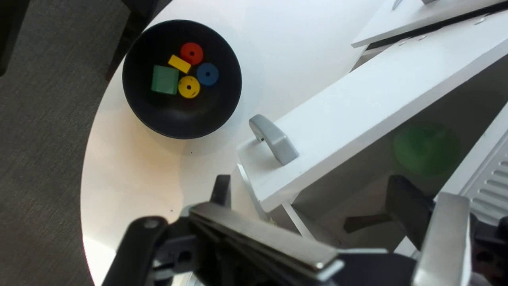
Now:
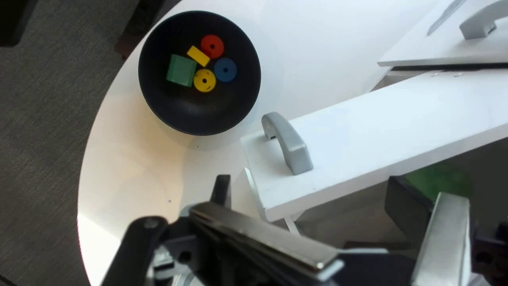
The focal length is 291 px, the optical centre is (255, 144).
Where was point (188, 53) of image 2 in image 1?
[169, 62]
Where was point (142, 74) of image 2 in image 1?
[126, 86]
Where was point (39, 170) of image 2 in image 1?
[45, 208]
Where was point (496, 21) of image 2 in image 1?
out of view
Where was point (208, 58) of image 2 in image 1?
[189, 65]
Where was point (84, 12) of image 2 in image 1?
[72, 48]
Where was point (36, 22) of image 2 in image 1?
[28, 65]
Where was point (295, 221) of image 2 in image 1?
[292, 204]
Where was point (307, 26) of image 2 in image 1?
[280, 22]
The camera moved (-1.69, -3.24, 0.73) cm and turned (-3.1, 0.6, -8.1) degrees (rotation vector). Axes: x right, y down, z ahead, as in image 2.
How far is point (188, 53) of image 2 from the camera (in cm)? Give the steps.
Match in image 1: (169, 62)
Lens distortion: small
Without the rotation = (169, 62) rotated by (3.1, -0.6, 8.1) degrees = (178, 33)
Parallax in y = 33 - 53 = -20 px
Pixels from centre = 33 - 144 = -111 px
Depth = (focal length * move down - pixels from centre * move ahead) / parallax = (291 * (-3.24) - (-111) * 0.73) / (-20) = (-942.84 - (-81.03)) / (-20) = -861.81 / (-20) = 43.1 cm
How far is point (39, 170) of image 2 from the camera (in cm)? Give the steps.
Match in image 1: (45, 208)
Lens distortion: small
Without the rotation = (45, 208) rotated by (3.1, -0.6, 8.1) degrees = (36, 162)
Parallax in y = 162 - 170 = -8 px, too small to triangulate
Depth by eye ~ 117.8 cm
